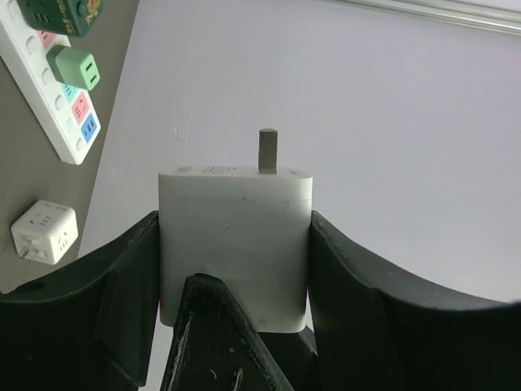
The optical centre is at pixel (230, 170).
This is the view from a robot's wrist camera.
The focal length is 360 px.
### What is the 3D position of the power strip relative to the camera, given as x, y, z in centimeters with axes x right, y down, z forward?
[-21.2, -7.7, 45.2]

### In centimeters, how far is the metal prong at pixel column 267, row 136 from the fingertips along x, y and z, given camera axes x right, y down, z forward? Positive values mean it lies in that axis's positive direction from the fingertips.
[1.3, -3.1, -1.5]

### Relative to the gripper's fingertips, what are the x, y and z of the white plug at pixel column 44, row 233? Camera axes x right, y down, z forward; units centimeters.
[-23.0, 5.9, 29.2]

